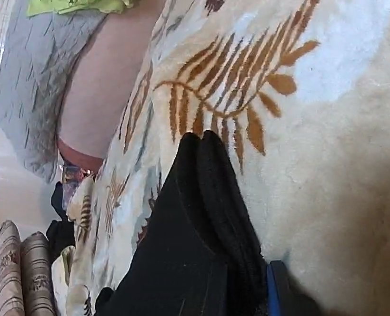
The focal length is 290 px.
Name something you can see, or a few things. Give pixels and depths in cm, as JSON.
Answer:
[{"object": "pants", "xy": [219, 192], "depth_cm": 14.2}]

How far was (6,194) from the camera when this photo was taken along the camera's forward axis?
51.54 inches

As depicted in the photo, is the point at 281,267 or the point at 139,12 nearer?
the point at 281,267

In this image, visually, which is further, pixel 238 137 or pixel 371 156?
pixel 238 137

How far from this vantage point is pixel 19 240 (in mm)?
930

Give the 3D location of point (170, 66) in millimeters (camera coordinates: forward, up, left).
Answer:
(258, 83, 23)

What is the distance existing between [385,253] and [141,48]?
0.686 metres

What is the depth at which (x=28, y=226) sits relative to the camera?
1.478m

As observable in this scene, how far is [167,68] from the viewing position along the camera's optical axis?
10.33 inches

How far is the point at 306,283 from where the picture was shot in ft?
0.310

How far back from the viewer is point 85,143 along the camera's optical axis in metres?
0.836

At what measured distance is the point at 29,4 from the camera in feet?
2.096

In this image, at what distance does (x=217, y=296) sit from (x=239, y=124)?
0.105 m

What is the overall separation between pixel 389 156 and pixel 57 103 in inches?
32.92

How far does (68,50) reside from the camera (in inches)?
25.92

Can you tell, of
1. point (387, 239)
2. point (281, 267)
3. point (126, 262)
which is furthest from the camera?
point (126, 262)

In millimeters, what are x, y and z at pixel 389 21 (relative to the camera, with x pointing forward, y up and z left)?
(82, 53, -67)

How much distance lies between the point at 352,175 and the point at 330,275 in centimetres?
3.5
